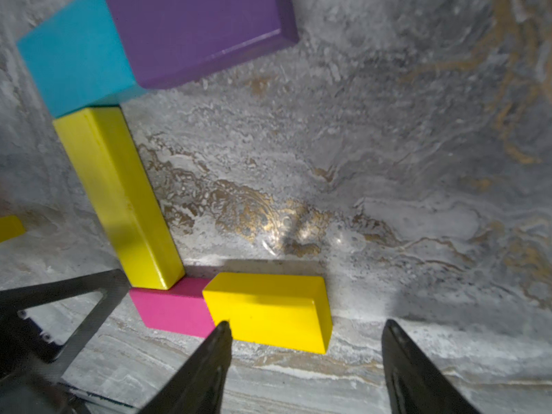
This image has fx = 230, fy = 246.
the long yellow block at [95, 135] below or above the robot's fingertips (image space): Above
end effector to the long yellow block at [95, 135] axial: 43 millimeters
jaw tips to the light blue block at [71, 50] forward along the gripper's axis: 45 millimeters
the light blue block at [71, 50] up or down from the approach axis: Up
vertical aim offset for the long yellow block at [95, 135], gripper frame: Up by 66 millimeters
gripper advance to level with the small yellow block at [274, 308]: 10 millimeters
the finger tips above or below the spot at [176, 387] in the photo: Above
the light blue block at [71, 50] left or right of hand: Left
